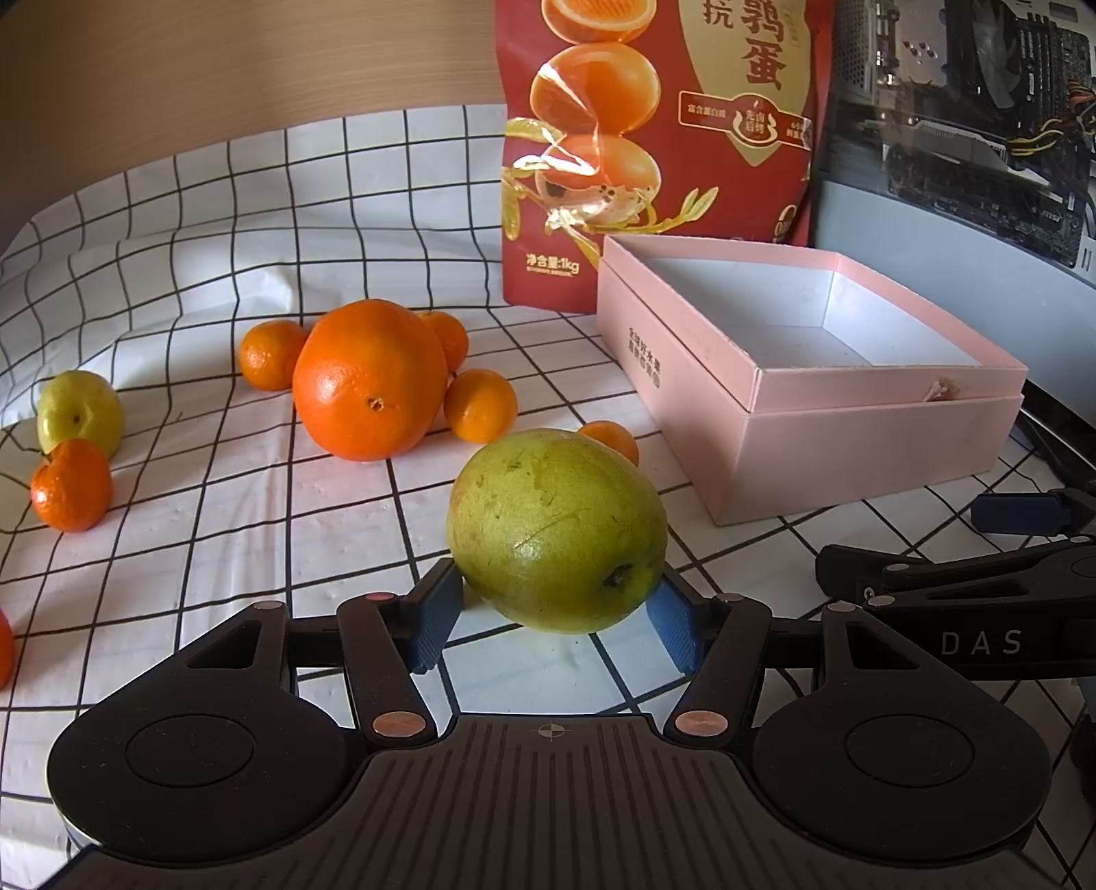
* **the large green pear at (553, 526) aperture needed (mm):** 55
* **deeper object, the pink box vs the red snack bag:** red snack bag
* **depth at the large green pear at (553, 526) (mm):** 113
